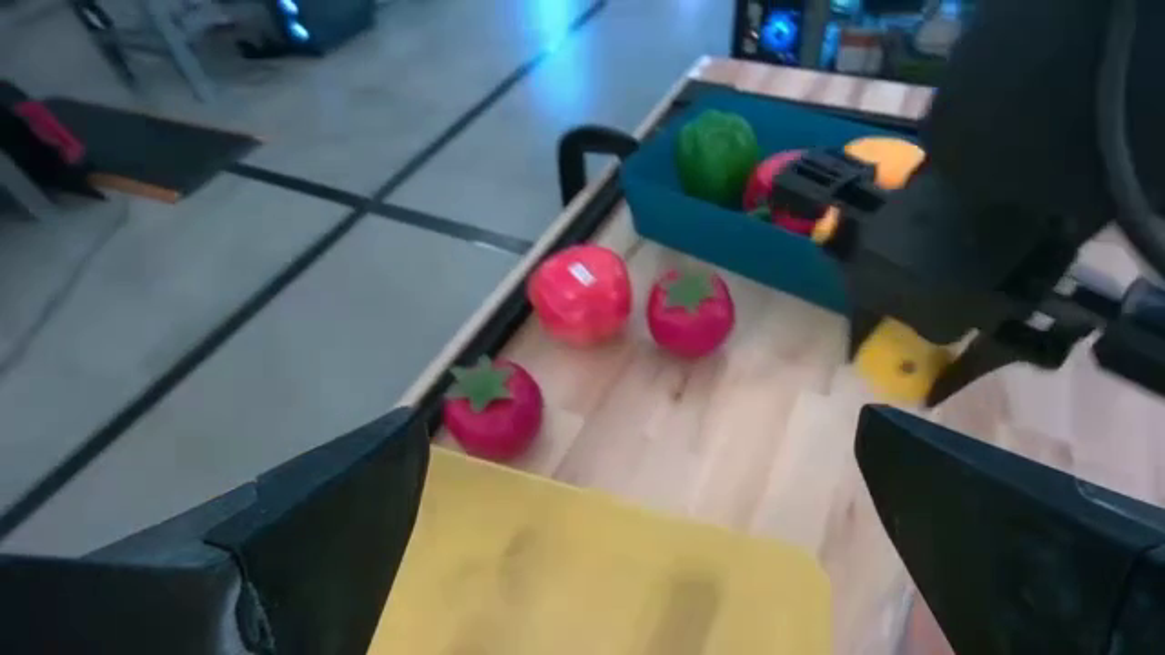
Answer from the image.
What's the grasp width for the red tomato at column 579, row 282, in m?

0.076 meters

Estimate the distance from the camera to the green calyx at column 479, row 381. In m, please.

0.387 meters

